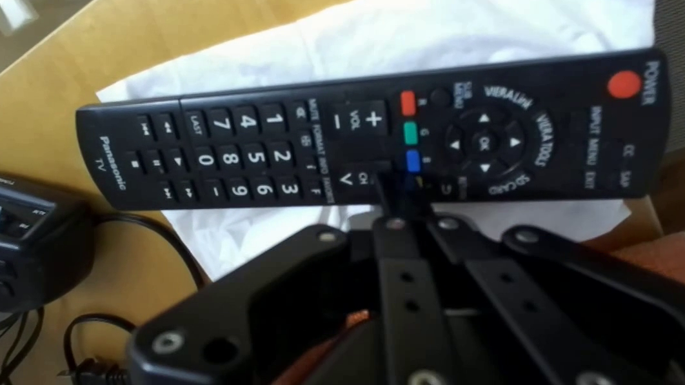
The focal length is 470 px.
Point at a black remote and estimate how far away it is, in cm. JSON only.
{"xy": [371, 135], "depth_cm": 16.6}
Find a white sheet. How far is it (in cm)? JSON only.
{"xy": [405, 34], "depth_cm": 16.7}
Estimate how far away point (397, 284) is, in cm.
9.5
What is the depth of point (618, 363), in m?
0.07
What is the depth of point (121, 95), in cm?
21.1
